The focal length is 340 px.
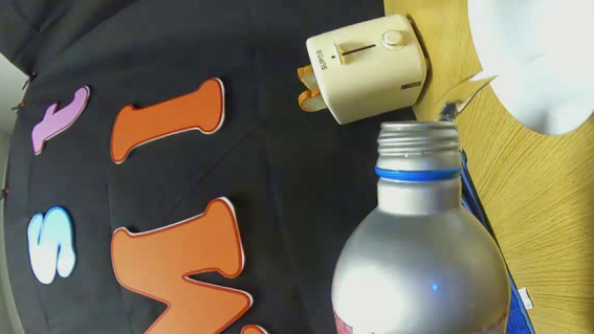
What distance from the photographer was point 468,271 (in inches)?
3.12

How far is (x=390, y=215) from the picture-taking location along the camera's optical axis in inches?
3.80

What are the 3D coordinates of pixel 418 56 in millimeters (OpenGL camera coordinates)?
(153, 179, -420)

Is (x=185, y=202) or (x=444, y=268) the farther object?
(x=185, y=202)

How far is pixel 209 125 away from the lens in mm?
619

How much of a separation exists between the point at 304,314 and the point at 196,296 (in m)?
0.20

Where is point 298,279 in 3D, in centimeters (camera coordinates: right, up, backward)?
(-0.6, -21.1, -54.1)

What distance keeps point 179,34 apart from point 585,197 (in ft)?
2.41

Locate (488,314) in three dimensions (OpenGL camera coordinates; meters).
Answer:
(0.053, -0.048, -0.075)

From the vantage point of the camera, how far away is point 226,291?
54.0 centimetres

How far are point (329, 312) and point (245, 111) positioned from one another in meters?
0.42

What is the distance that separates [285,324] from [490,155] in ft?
1.44

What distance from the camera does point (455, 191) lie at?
0.09 metres

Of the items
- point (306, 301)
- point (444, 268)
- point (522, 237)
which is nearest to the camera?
point (444, 268)

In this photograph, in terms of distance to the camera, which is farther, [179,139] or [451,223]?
[179,139]

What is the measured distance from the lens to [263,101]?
0.59 m

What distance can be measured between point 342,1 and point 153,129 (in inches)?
17.67

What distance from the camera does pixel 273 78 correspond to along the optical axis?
59.0 cm

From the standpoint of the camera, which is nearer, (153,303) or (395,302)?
(395,302)

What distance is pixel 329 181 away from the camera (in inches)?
22.56

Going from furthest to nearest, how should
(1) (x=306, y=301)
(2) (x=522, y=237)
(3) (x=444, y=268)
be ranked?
1. (1) (x=306, y=301)
2. (2) (x=522, y=237)
3. (3) (x=444, y=268)

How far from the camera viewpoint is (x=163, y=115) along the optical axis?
25.23 inches

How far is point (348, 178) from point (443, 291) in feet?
1.61
